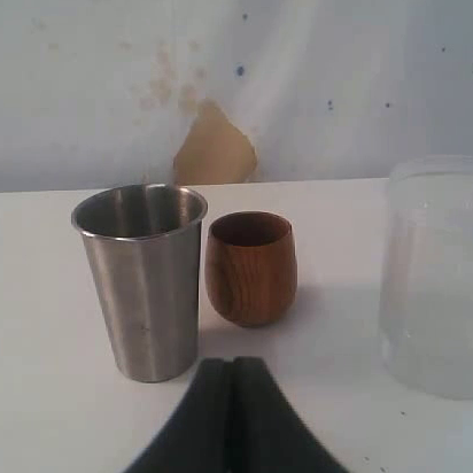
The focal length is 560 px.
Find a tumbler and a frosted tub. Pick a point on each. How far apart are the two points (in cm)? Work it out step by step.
Tumbler: at (144, 282), depth ≈ 35.0 cm
Frosted tub: at (458, 276), depth ≈ 33.3 cm
Gap in the image plane ≈ 18.7 cm
Depth gap = 35.0 - 33.3 = 1.7 cm
Total distance = sqrt(gap in the image plane^2 + depth gap^2) = sqrt(18.7^2 + 1.7^2) = 18.8 cm
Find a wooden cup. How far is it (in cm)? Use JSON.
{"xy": [250, 266], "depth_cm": 42.9}
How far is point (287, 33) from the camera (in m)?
0.664
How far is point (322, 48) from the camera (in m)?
0.675
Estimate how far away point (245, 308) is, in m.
0.449
